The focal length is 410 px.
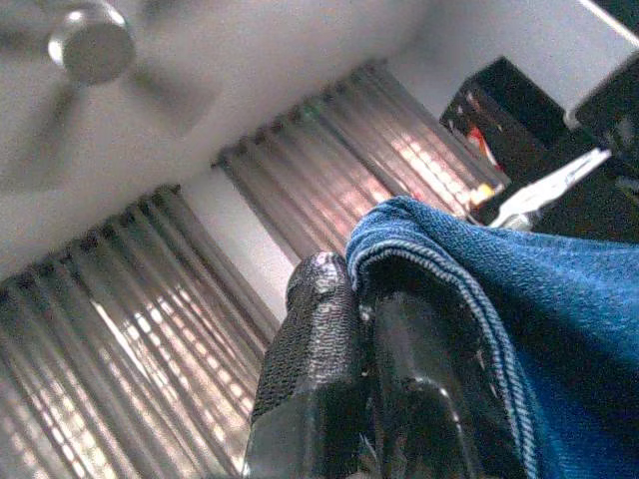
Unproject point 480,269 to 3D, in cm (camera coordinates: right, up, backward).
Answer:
(3.0, -0.6, -7.6)

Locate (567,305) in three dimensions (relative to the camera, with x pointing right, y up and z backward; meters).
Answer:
(0.042, -0.011, -0.067)

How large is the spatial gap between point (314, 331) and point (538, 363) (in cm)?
4.2

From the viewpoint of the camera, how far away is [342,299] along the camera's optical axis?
2.76 inches

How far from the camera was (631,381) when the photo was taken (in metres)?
0.065

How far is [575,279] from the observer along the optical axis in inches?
2.74

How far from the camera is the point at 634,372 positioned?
0.064m

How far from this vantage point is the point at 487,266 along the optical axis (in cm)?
7.5

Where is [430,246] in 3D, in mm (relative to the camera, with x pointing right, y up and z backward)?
(20, -1, -73)

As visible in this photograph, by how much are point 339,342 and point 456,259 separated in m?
0.031

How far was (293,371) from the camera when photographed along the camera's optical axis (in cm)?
6.0

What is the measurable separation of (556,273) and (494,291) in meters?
0.011

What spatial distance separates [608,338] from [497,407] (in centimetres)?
2.2

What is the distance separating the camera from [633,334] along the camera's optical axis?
0.062 meters

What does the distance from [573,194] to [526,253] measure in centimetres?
99.0

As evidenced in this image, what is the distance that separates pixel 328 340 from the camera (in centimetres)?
6.2

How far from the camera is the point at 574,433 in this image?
0.223 ft
